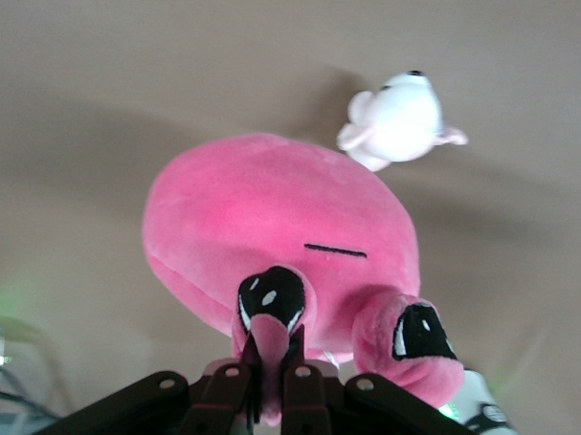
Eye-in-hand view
the toy at column 279, row 225 z-depth (inches)	7
depth order the point at column 200, row 231 vs the point at column 456, row 389 - farther	point at column 200, row 231
the point at column 302, row 321 depth value (inches)	6
